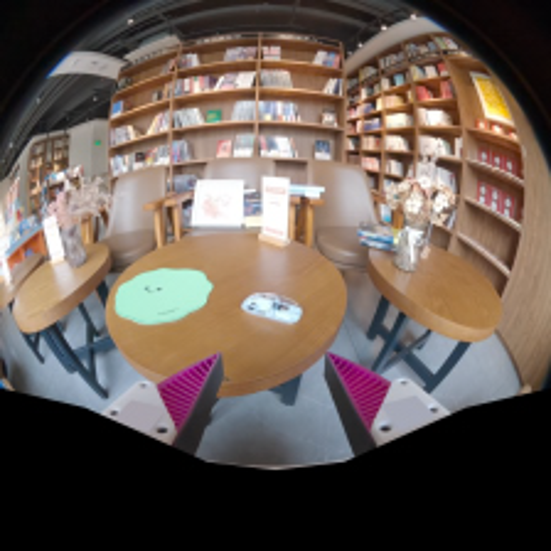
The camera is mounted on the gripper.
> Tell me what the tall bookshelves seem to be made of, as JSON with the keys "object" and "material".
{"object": "bookshelves", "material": "wood"}
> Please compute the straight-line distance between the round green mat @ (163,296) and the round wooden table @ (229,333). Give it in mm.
195
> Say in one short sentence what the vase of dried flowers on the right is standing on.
The vase is standing on the small wooden table on the right.
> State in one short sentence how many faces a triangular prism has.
A triangular prism has five faces.
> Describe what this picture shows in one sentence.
A gripper with two pink-padded fingers faces a round table in a room lined with bookshelves, with chairs and smaller tables around it.
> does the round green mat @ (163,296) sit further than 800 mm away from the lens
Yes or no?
No.
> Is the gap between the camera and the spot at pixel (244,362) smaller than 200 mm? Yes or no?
No.
